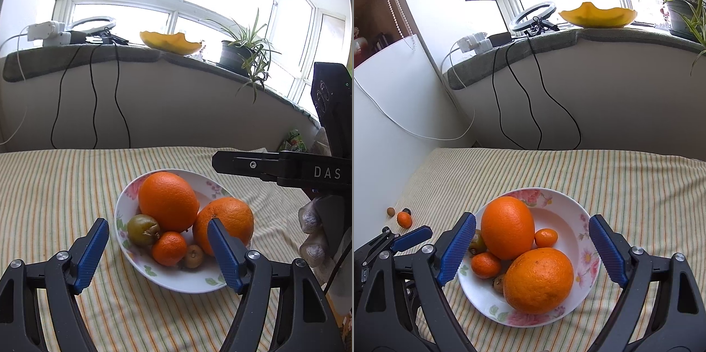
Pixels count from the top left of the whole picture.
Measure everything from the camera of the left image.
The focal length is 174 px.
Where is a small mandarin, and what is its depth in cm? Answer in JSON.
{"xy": [169, 248], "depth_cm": 15.7}
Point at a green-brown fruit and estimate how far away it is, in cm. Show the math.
Pixel: (143, 230)
Edges: (128, 221), (156, 240)
Span in the image = sqrt((156 - 128)^2 + (240 - 221)^2) = 34 px
Physical span: about 3.3 cm
Distance from the camera = focal length * physical span / span in the image = 174 * 3.3 / 34 = 16.9 cm
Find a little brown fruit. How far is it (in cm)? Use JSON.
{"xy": [193, 256], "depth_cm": 17.1}
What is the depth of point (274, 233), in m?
0.240
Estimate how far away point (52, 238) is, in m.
0.172
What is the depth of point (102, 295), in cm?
13.9
